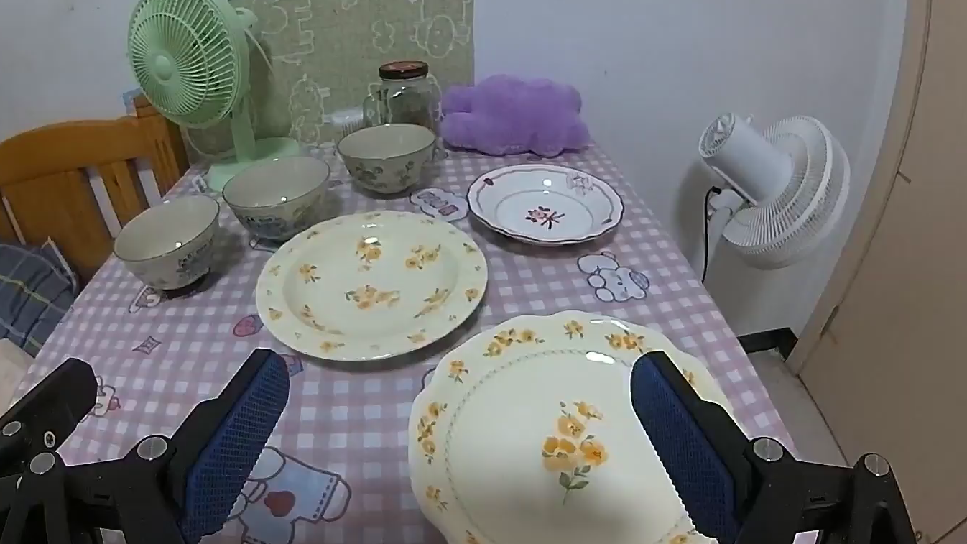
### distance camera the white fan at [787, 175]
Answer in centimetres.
57.6 cm.

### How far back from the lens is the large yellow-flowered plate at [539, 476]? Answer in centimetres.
24.5 cm.

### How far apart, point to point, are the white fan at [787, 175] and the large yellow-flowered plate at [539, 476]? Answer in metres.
0.638 m.

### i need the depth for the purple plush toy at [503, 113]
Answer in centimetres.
64.1 cm.

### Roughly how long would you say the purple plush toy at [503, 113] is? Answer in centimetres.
21.2 cm.

